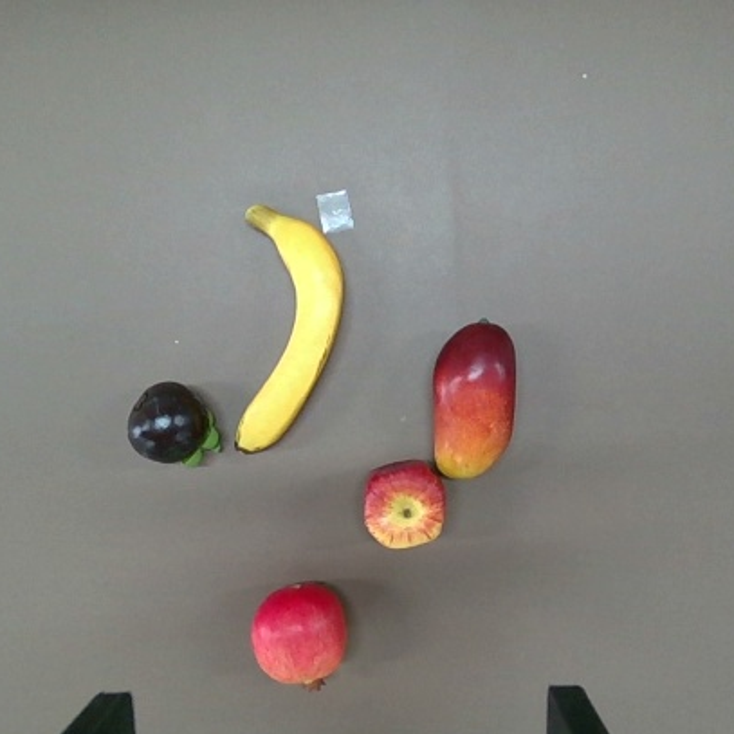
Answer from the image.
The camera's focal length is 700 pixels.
Along the image's vertical axis, the banana is displaced from the apple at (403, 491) in this direction: up.
To come in line with the gripper, the banana has to travel across the image to the right.
On the horizontal axis of the image, the gripper is positioned relative to the apple on the left.
